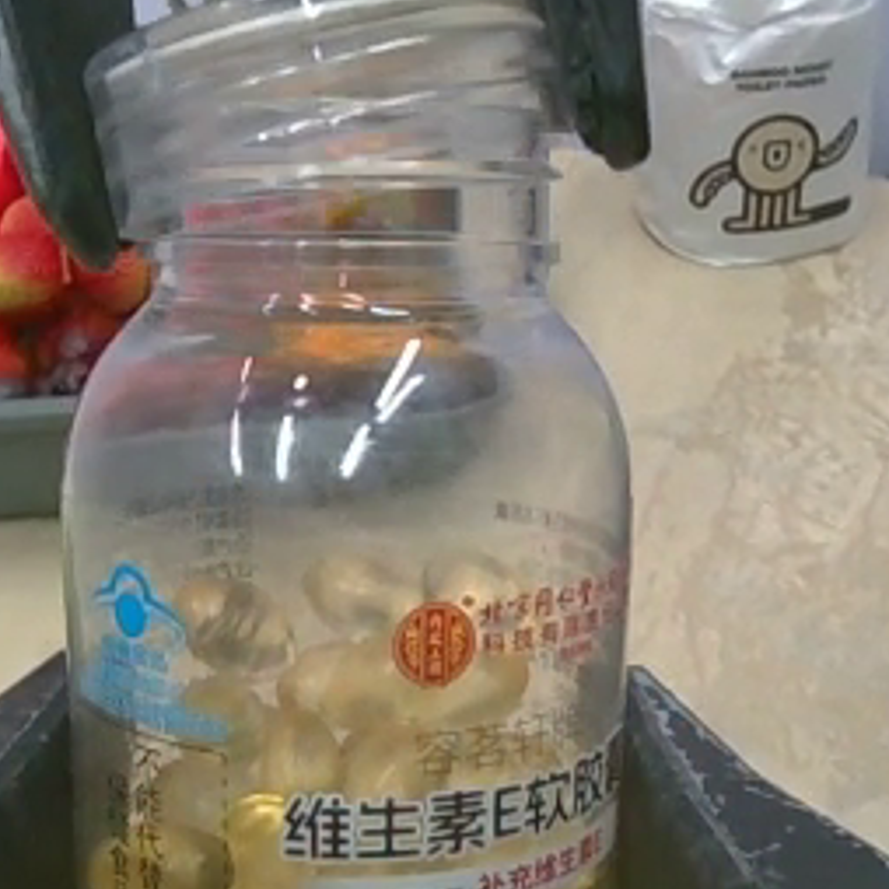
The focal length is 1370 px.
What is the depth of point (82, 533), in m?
0.111
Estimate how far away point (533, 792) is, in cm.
10.8
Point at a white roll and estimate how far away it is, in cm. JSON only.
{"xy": [754, 15], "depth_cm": 54.3}
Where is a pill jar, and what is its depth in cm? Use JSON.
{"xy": [344, 505], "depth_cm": 10.1}
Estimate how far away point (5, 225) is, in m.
0.537
